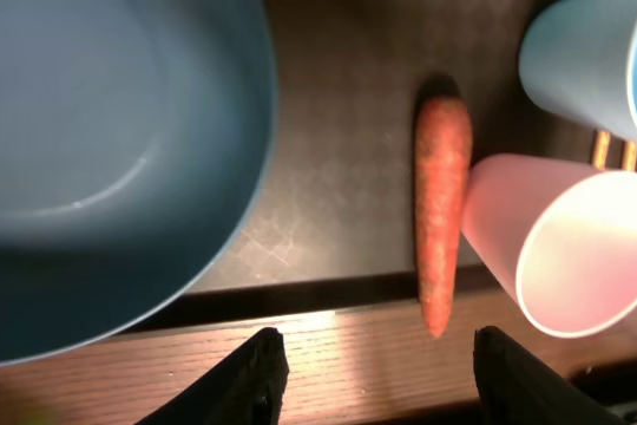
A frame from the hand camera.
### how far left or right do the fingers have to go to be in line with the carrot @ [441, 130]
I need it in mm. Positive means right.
+33

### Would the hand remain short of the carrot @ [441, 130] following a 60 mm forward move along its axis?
yes

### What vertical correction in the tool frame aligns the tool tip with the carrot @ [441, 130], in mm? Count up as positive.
+26

